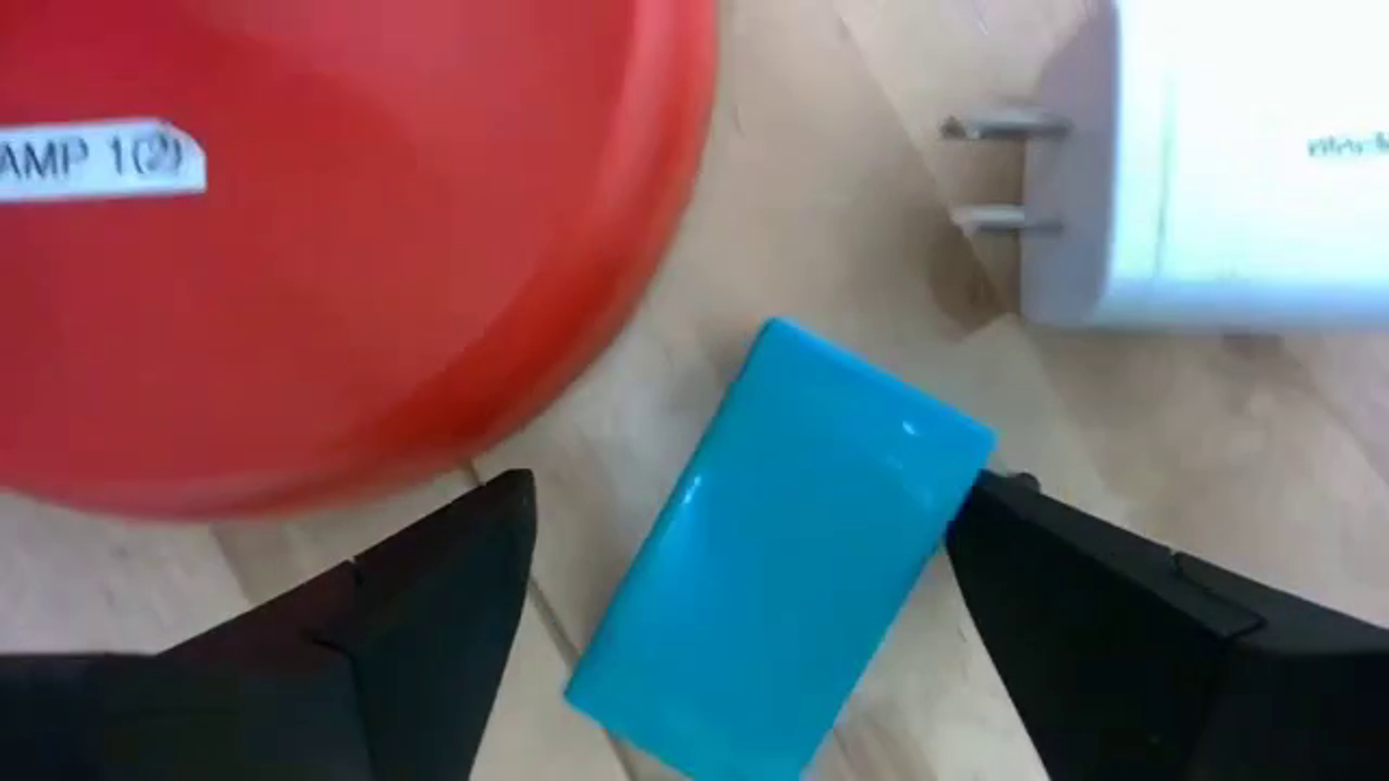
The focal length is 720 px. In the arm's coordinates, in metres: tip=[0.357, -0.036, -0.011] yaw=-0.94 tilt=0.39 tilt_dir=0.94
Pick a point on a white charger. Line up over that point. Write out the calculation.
White charger: at (1199, 218)
Spot straight below the gripper: (761, 510)
Gap right in the image ≈ 0.055 m
Gap up in the image ≈ 0.039 m
Image right, in the arm's axes = (cos(yaw), sin(yaw)) = (cos(-0.94), sin(-0.94)) = (0.590, -0.808)
Image up, in the arm's axes = (-sin(yaw), cos(yaw)) = (0.808, 0.590)
Move = gap right × image right + gap up × image up = 0.055 × (0.590, -0.808) + 0.039 × (0.808, 0.590) = (0.064, -0.021) m
Target = tip + move = (0.357, -0.036) + (0.064, -0.021) = (0.421, -0.057) m
Length of the move = √(0.064² + (-0.021)²) = 0.067 m
Lined up before moving (within 0.02 m)? 0.067 ≥ 0.02, so no
